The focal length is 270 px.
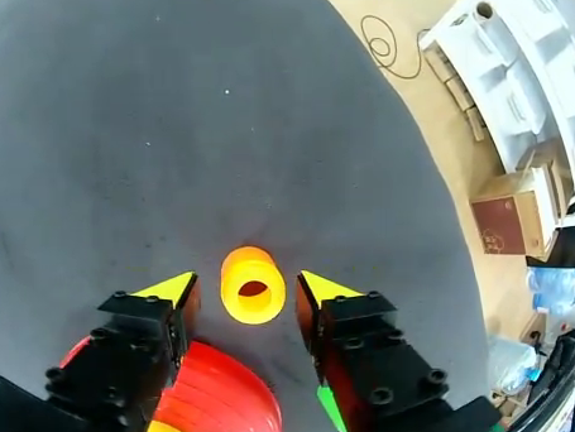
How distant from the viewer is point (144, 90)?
0.144 metres

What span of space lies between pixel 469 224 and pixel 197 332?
1.362 meters

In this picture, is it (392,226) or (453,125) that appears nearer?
(392,226)

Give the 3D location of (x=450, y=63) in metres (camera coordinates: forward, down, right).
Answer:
(1.055, -0.755, 0.901)

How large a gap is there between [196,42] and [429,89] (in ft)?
4.272

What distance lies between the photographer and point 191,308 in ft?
0.328

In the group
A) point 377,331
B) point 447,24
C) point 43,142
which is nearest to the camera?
point 377,331

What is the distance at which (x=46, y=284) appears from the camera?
12.9cm

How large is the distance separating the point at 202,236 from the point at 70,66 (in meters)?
0.173

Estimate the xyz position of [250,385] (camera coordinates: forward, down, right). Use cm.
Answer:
(14.6, 11.0, -2.0)

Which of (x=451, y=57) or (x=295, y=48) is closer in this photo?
(x=295, y=48)

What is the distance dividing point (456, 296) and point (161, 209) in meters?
0.230

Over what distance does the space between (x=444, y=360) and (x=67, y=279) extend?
0.991 ft

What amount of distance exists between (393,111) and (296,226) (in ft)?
0.357

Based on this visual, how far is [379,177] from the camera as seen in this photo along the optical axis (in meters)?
0.170

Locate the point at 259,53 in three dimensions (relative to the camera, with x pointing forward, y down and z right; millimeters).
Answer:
(157, -110, -17)

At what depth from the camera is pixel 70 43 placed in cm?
12.9

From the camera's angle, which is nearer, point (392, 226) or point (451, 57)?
point (392, 226)

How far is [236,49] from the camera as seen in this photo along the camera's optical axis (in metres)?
0.155

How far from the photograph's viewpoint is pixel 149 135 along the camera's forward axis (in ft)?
0.476

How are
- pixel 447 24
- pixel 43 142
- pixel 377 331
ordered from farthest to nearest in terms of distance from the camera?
pixel 447 24 > pixel 43 142 > pixel 377 331

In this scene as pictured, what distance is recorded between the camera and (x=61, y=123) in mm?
132

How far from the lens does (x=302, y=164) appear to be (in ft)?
0.529
